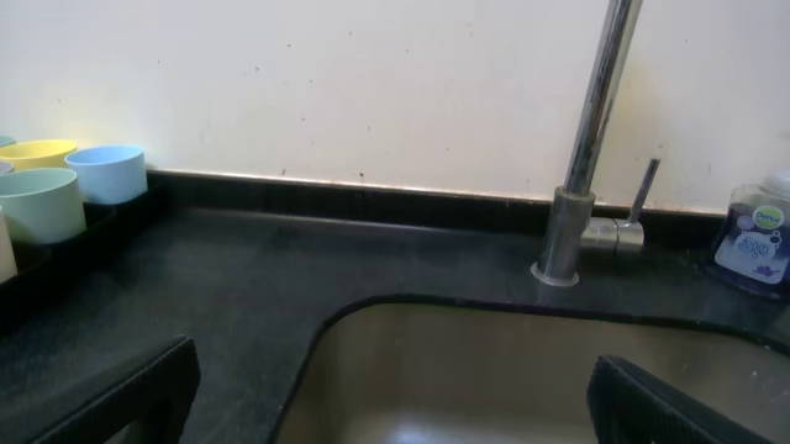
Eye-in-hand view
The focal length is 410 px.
Question: teleop check: sideways distance from claw to the green cup at 40,191?
a: 322 millimeters to the left
b: 322 millimeters to the right
Answer: a

Question: Estimate the straight-line distance from the gripper tips to the faucet.
a: 333 millimeters
b: 659 millimeters
Answer: a

Question: After a 500 millimeters push forward along its pointing axis, is the end effector still shy of the green cup at 40,191?
a: Yes
b: No
Answer: b

